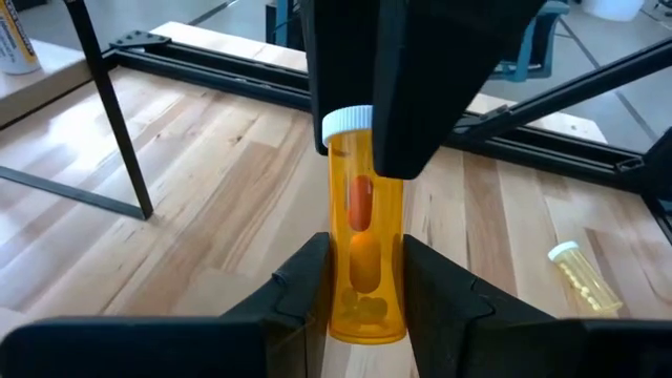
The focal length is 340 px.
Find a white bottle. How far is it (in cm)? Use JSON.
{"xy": [19, 62], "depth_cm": 18.0}
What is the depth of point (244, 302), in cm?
6.4
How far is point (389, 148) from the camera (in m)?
0.08
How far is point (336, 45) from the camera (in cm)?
10.7
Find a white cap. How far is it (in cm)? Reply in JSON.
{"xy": [351, 119], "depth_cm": 9.4}
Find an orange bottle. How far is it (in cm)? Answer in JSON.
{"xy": [368, 321], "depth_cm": 8.7}
